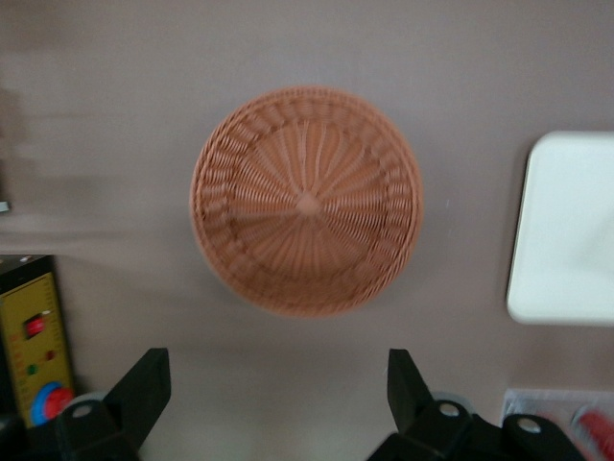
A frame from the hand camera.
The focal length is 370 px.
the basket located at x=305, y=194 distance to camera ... 509 millimetres
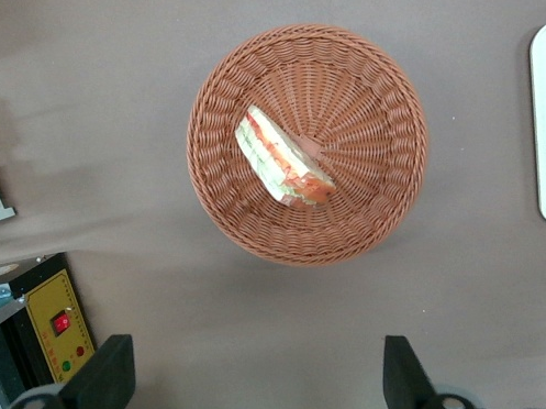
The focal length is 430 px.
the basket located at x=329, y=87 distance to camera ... 544 millimetres
